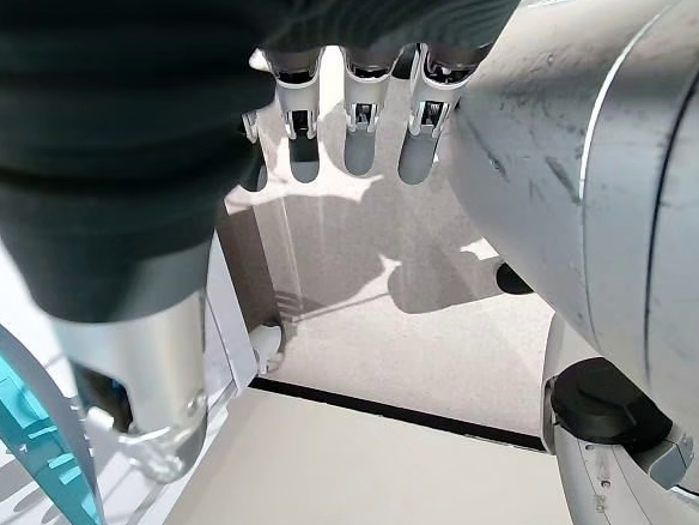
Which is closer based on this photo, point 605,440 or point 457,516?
point 605,440

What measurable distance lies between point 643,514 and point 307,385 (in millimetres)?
837

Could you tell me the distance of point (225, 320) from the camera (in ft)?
2.33

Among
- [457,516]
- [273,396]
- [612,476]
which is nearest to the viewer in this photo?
[612,476]

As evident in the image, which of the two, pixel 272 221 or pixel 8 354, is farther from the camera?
pixel 272 221

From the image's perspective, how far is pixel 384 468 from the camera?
81.3 centimetres

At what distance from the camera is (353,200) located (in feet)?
2.40

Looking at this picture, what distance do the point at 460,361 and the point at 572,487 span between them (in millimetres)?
554

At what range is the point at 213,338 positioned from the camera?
68.1cm

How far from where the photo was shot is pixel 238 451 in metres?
0.88

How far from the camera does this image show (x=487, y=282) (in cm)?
73.2

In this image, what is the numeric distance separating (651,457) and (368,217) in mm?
544

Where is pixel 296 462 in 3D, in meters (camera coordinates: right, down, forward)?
(-0.119, 0.451, 0.840)

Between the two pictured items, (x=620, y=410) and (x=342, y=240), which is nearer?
(x=620, y=410)

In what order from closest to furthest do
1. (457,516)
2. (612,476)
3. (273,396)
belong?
(612,476), (457,516), (273,396)

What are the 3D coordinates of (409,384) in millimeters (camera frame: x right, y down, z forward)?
(148, 296, 906)

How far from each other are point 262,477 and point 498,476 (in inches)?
19.75

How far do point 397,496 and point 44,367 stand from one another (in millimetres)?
671

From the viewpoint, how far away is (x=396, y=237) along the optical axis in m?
0.74

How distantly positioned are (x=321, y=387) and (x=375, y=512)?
32.7cm

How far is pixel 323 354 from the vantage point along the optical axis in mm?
943

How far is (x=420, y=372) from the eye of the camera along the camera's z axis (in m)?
0.88

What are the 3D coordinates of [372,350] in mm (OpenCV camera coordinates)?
(58, 213, 892)
